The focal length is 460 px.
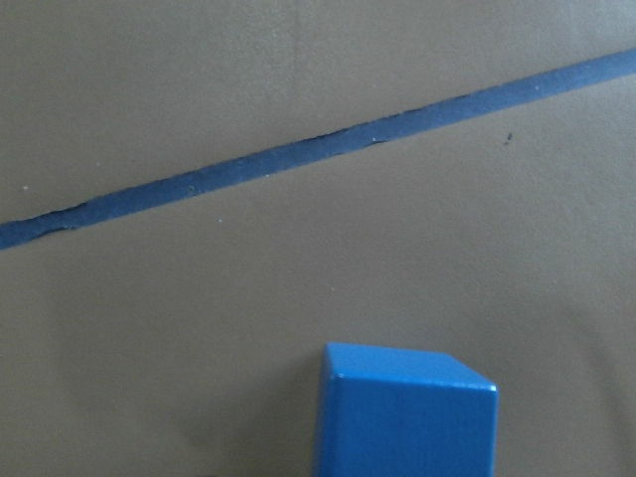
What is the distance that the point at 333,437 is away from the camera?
13.0 cm

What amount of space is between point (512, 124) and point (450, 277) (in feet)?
0.223

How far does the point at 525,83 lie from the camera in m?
0.190

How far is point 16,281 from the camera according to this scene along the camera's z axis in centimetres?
17.8

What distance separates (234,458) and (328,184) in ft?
0.370

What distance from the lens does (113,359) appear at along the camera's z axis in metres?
0.177

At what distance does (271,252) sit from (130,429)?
0.284 feet

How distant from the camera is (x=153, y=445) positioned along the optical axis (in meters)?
0.176

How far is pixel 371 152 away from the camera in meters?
0.186

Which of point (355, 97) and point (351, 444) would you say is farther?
point (355, 97)

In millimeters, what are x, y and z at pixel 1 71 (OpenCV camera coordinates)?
(-128, -67, 183)

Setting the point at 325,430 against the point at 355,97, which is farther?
the point at 355,97

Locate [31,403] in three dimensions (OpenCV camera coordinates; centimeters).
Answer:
(-11.0, 6.4, 17.6)

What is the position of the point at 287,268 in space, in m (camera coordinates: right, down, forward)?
(-0.013, 0.013, 0.182)

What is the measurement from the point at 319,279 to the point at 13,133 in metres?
0.135

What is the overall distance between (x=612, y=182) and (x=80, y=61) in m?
0.222

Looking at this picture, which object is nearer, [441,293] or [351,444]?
[351,444]

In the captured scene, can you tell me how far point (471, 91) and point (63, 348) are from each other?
0.192m

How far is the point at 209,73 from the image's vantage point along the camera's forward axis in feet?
0.610

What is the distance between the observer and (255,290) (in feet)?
0.594

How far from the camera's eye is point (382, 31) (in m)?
0.189
